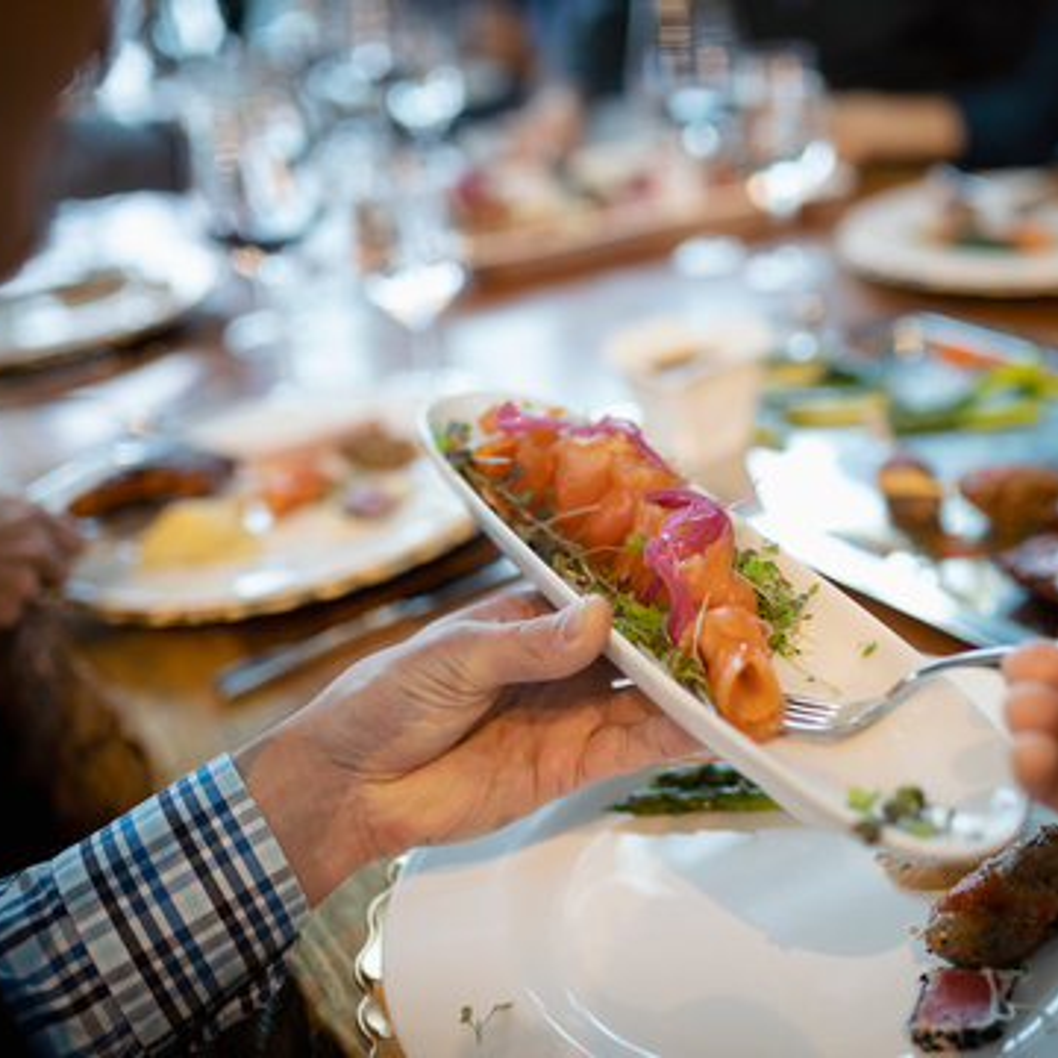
From the viewpoint of this photo, the blurred glassware at 251,171 is 90.7 centimetres away.
Relative to the camera, the spot at pixel 639,809 sits at a depth of 52.7 centimetres.
Of the pair the spot at pixel 680,166 and the silver fork, the one farther out is the spot at pixel 680,166.
The spot at pixel 595,859 is at a depth of 51.6 centimetres.
